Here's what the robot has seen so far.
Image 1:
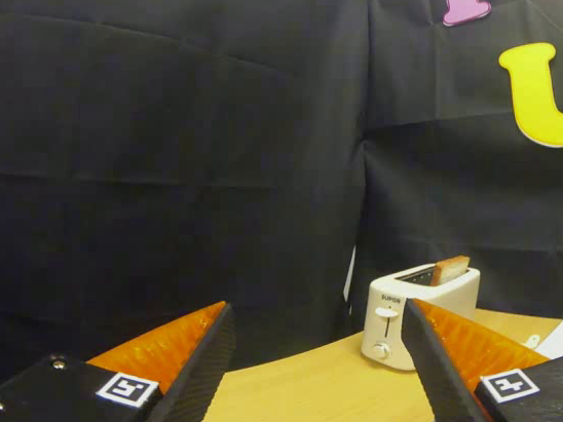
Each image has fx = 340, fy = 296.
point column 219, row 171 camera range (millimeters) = 759
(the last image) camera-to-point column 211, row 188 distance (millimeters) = 753
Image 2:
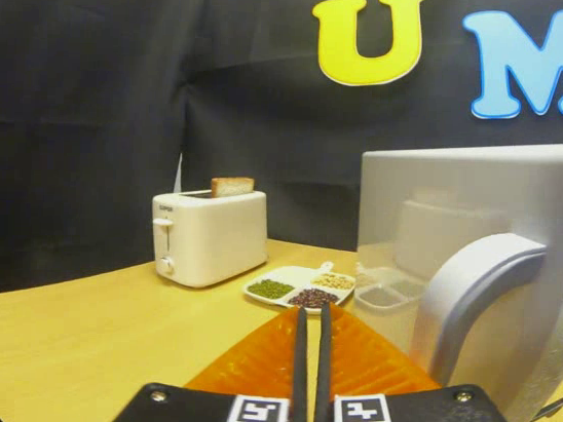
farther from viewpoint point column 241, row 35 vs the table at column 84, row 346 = point column 241, row 35
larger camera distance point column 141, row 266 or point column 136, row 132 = point column 136, row 132
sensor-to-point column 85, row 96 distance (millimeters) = 738
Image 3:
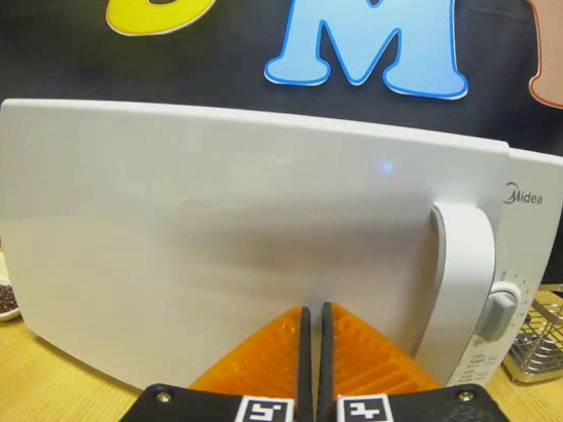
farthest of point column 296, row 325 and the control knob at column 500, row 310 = control knob at column 500, row 310
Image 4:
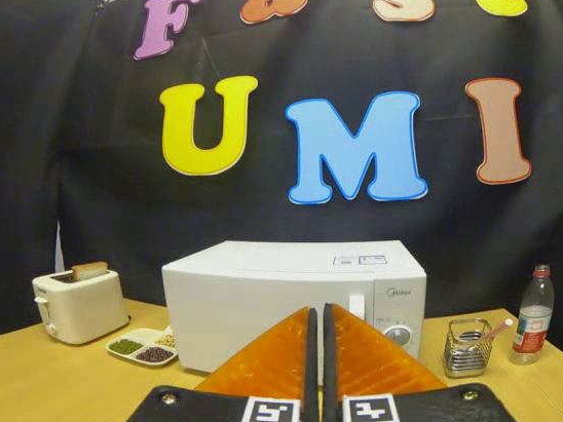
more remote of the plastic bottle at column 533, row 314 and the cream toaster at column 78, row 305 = cream toaster
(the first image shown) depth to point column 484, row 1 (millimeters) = 639
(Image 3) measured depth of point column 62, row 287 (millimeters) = 185
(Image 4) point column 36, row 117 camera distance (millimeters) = 897
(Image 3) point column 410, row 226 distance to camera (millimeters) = 142
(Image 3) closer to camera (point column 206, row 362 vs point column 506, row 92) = point column 206, row 362
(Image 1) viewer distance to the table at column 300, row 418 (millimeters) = 349
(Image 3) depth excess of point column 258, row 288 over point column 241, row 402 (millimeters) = 84
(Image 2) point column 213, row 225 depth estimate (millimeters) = 532
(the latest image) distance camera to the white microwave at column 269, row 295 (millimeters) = 467
